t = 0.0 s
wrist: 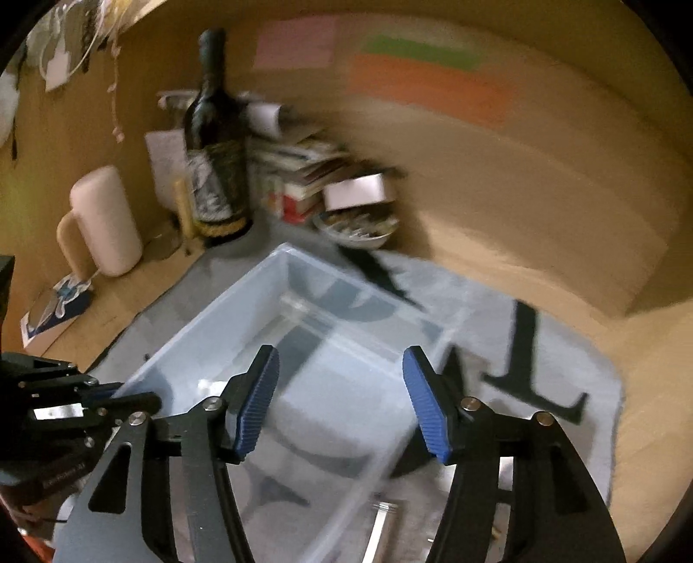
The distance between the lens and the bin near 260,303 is 23.8 centimetres.
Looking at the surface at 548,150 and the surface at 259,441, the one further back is the surface at 548,150.
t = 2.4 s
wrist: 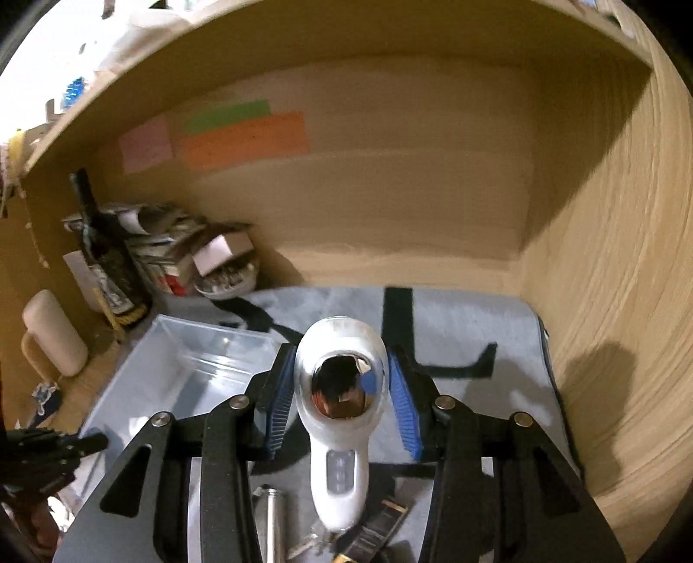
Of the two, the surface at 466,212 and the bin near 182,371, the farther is the surface at 466,212.
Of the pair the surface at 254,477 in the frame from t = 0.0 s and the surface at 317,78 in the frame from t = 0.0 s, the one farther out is the surface at 317,78 in the frame from t = 0.0 s.
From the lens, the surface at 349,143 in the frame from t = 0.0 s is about 35.1 centimetres away.
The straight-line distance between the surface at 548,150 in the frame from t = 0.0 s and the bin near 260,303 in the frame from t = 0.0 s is 37.4 centimetres.
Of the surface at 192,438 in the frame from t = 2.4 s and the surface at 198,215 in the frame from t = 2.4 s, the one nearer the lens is the surface at 192,438 in the frame from t = 2.4 s.
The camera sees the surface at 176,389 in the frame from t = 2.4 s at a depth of 27.4 centimetres.
